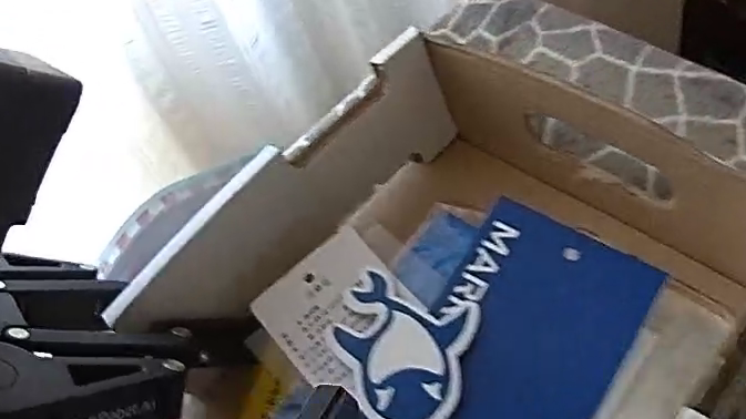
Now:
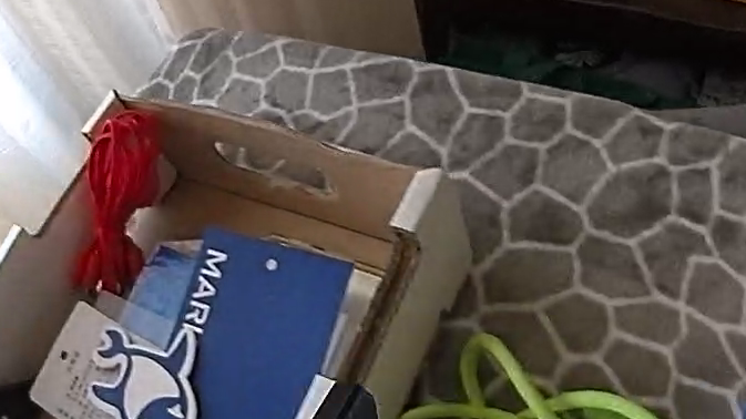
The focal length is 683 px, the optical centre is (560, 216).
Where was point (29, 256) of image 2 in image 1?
[279, 182]
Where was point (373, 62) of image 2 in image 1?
[703, 75]
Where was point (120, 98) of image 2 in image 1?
[422, 36]
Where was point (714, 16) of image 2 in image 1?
out of view
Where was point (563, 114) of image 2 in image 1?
out of view
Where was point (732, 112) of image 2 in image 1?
out of view
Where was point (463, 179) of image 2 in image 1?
out of view
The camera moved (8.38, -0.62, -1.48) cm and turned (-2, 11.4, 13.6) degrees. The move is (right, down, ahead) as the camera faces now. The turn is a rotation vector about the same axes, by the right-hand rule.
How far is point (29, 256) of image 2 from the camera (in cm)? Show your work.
Same point in image 1: (279, 182)
Lens distortion: too large to triangulate
Depth ≈ 23.0 cm
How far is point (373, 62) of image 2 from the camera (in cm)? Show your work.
Same point in image 1: (703, 75)
Lens distortion: too large to triangulate
Depth ≈ 34.3 cm
